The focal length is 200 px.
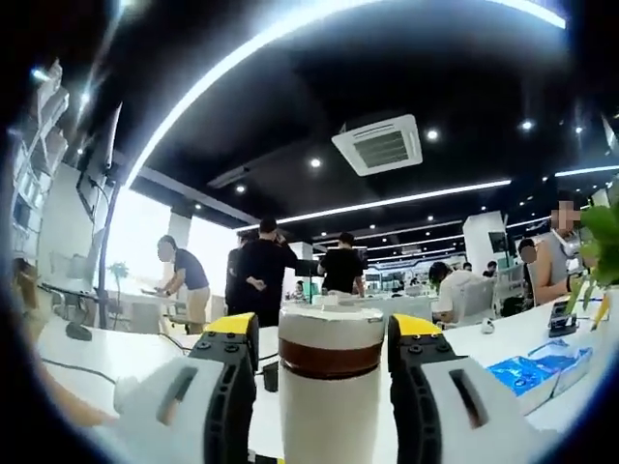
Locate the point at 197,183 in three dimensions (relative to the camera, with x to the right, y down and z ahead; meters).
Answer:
(-2.360, -0.820, 3.390)

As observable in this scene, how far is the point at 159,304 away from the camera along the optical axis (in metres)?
1.487

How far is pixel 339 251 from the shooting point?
2430 millimetres

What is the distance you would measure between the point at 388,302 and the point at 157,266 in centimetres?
418.8

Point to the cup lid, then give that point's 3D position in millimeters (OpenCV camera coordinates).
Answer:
[332, 340], at (5, 51, 80)

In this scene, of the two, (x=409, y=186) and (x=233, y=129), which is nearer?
(x=233, y=129)

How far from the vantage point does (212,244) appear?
4515 mm

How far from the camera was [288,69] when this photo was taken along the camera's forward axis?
5.125 feet

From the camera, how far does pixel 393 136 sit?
2.084 metres

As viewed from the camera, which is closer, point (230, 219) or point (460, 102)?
point (460, 102)

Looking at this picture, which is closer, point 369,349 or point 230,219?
point 369,349

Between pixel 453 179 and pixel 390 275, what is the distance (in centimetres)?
330.8

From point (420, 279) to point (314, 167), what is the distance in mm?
4442

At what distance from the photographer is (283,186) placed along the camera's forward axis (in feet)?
12.033

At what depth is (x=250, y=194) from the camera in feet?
12.864

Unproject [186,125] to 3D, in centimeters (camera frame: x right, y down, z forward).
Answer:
(-178.5, -134.2, 205.6)

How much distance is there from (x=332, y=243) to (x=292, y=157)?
3615 millimetres

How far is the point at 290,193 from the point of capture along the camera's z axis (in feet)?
12.871
